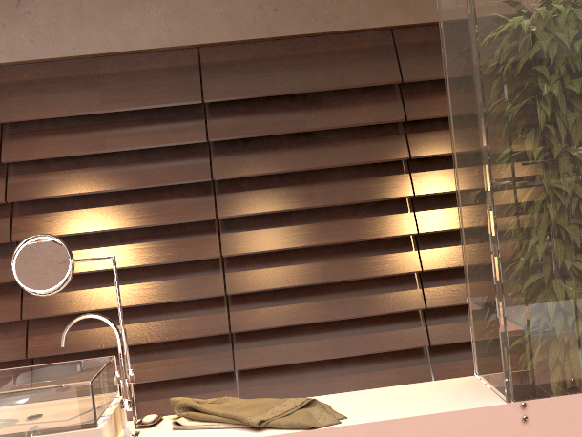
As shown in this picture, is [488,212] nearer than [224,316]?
Yes

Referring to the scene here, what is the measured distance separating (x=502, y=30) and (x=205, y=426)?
1349 millimetres

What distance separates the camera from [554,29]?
222cm

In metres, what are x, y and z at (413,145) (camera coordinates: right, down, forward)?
(0.61, -0.36, 4.21)

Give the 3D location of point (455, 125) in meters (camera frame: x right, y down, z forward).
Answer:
(0.49, -0.28, 2.48)

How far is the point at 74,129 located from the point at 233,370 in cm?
141

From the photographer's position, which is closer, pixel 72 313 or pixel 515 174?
pixel 515 174

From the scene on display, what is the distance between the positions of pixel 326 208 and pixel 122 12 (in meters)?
1.38

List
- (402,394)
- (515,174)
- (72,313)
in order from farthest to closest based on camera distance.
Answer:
(72,313) → (402,394) → (515,174)

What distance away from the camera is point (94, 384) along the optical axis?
2.25 m

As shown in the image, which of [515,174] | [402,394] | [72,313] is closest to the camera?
[515,174]

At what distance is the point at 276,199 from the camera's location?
13.8ft

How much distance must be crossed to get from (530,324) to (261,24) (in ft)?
8.08

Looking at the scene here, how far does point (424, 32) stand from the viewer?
14.1 ft

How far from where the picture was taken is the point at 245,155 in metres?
4.21

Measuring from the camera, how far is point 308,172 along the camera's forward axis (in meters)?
4.26

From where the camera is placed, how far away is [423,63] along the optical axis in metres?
4.21

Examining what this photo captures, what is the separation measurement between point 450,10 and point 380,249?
2.01 meters

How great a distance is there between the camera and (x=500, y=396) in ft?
7.56

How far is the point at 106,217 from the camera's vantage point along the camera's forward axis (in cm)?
418

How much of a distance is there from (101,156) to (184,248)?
0.61 meters

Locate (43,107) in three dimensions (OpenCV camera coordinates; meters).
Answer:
(-1.18, -0.53, 4.15)

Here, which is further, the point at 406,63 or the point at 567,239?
the point at 406,63
